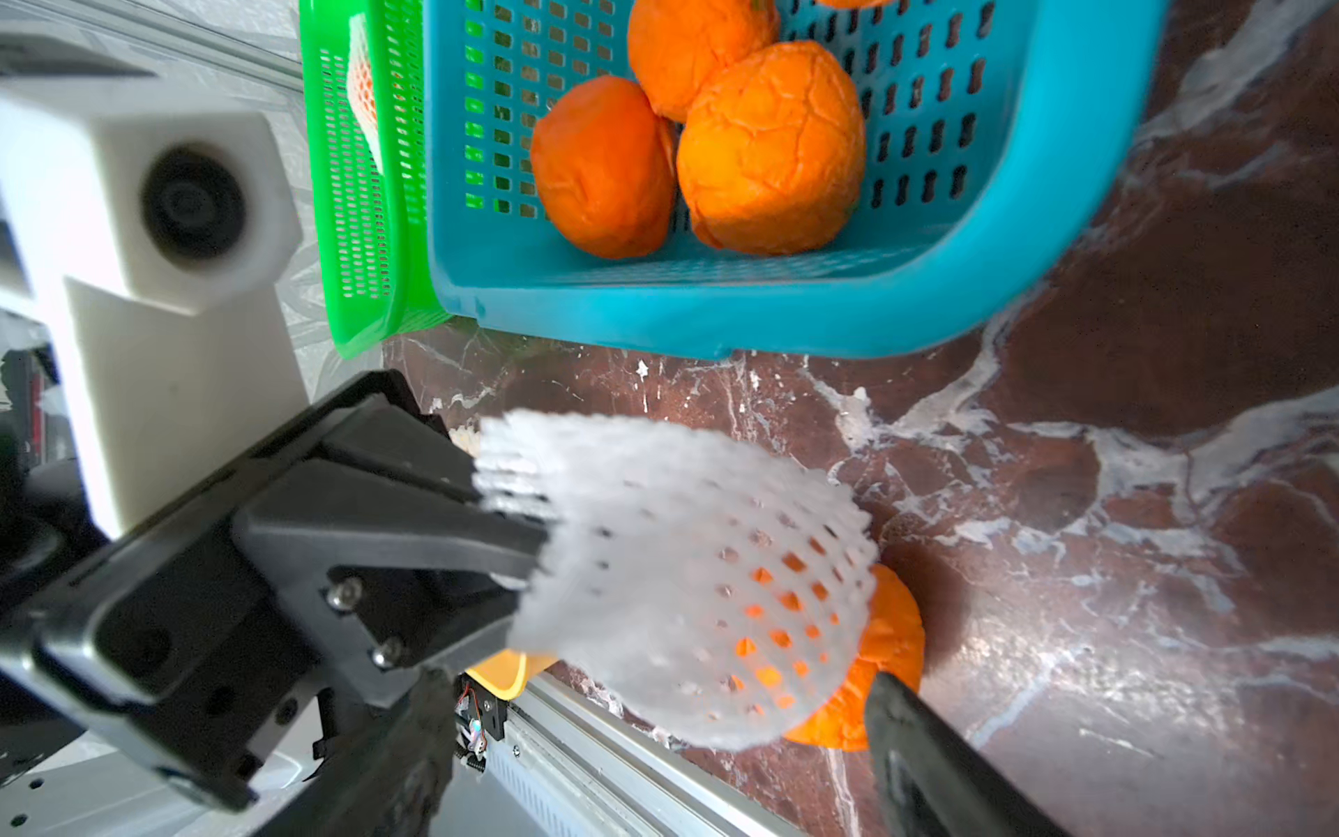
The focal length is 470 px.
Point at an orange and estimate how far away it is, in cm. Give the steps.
Location: (890, 653)
Edges: (833, 748), (912, 596)
Apparent size = √((912 - 833)² + (748 - 596)²) = 171 px
Real size ≈ 5.6 cm
Depth = focal length · real size / apparent size = 470 · 5.6 / 171 = 15.4 cm
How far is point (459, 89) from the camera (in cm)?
22.9
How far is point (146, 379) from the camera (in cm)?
10.0
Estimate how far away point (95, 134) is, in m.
0.07
